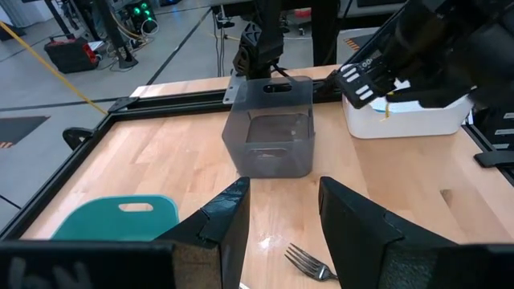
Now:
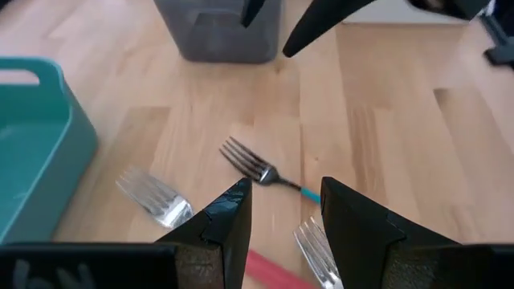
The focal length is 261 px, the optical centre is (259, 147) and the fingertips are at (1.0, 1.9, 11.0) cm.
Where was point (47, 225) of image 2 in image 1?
out of view
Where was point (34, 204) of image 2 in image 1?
out of view
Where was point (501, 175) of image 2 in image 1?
out of view
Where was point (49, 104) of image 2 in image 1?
[159, 223]
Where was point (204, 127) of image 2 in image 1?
[267, 234]
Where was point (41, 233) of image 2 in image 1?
out of view
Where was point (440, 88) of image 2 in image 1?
[445, 189]
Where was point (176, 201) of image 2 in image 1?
out of view
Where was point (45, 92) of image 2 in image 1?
[157, 215]
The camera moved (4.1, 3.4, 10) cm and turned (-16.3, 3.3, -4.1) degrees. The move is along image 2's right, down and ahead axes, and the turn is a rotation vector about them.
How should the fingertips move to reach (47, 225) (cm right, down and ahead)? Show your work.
Match in image 1: out of view, so can't triangulate
Estimated depth ~ 19.4 cm
Right of the camera ~ -15.9 cm
Down from the camera ~ 5.9 cm
Offset = (right, down, depth) - fingertips = (-15.9, 5.9, 19.4) - (1.0, 1.9, 11.0) = (-16.9, 4.0, 8.4) cm
Between the fingers? no
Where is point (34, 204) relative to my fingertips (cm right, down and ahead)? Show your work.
Match in image 1: out of view, so can't triangulate
Estimated depth ~ 18.2 cm
Right of the camera ~ -15.9 cm
Down from the camera ~ 4.0 cm
Offset = (right, down, depth) - fingertips = (-15.9, 4.0, 18.2) - (1.0, 1.9, 11.0) = (-16.9, 2.1, 7.2) cm
Between the fingers? no
